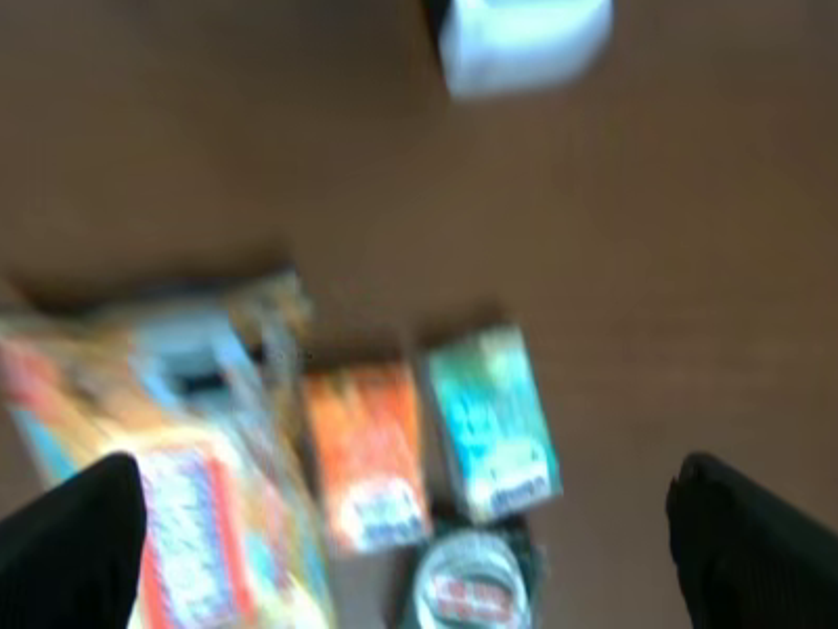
**Question:** Is the green packet located at (501, 449) positioned less than 20 inches from the arm's fingertips? Return JSON.
**Answer:** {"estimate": true}

